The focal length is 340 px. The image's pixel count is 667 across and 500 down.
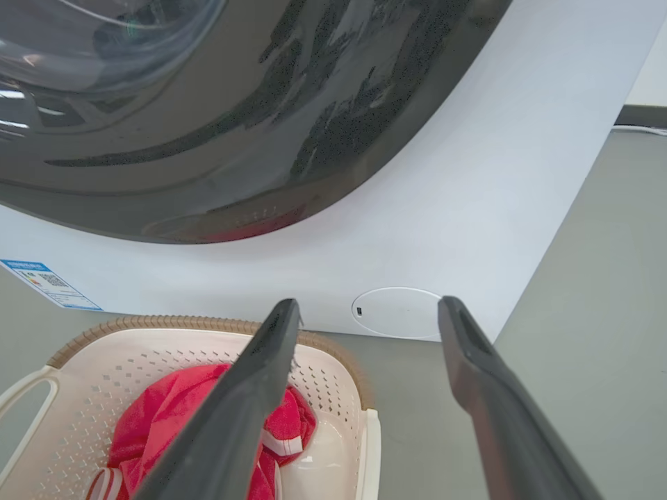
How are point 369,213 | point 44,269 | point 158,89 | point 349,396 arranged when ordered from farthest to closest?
1. point 44,269
2. point 349,396
3. point 369,213
4. point 158,89

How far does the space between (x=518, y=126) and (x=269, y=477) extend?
34.1cm

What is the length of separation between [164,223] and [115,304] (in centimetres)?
29.1

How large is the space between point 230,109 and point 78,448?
13.77 inches

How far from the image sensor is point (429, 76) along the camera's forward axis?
12.2cm

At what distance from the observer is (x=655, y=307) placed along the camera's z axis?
0.391 metres

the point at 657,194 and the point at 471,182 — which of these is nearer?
the point at 471,182

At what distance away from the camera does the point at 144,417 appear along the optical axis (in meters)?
0.345

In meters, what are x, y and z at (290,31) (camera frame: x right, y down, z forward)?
(-0.016, -0.084, 0.132)

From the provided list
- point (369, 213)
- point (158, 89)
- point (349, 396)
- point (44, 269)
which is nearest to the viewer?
point (158, 89)

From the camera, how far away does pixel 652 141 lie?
22.18 inches

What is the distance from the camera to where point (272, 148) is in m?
0.175

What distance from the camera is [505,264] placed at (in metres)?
0.257

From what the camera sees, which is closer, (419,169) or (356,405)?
(419,169)

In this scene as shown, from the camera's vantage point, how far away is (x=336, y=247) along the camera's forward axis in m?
0.279

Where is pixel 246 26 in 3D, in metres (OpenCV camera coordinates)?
(-0.035, -0.090, 0.139)

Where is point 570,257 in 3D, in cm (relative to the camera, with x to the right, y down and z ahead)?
(33.3, 1.1, 45.4)

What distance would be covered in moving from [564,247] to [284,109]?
47.2 centimetres

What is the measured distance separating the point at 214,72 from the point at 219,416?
0.150 metres

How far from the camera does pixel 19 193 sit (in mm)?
259

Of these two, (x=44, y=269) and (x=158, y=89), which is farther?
(x=44, y=269)

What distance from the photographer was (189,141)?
19.3 centimetres

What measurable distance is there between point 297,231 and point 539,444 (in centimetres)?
22.8
